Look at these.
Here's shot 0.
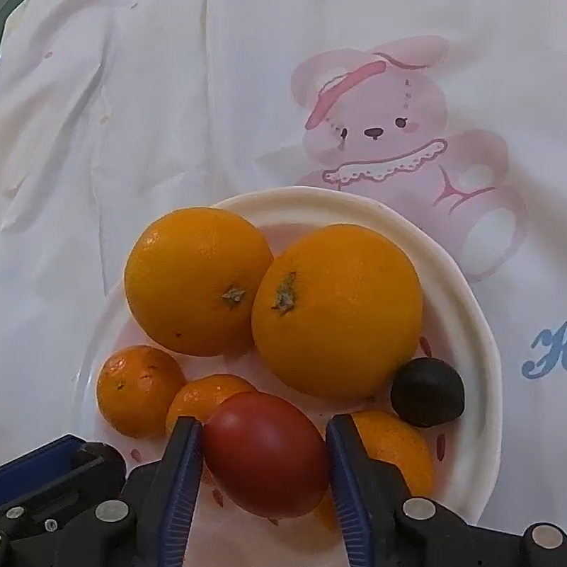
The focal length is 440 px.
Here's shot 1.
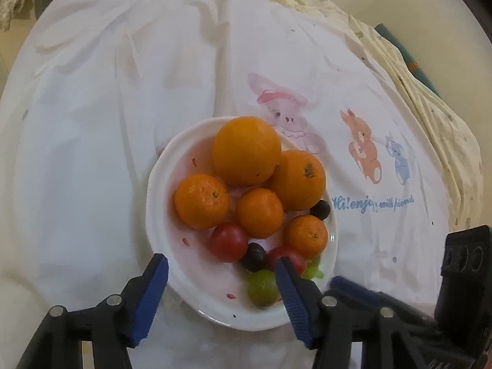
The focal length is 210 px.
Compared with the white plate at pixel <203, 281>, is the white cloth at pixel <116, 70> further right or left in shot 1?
Left
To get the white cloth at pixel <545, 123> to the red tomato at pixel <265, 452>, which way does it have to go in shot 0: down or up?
Down
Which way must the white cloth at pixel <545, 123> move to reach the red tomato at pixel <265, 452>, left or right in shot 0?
Left
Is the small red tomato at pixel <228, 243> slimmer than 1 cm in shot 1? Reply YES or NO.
NO
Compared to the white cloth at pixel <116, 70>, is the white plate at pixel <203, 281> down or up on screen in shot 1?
Down
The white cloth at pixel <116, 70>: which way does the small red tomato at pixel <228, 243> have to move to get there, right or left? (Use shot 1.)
Left
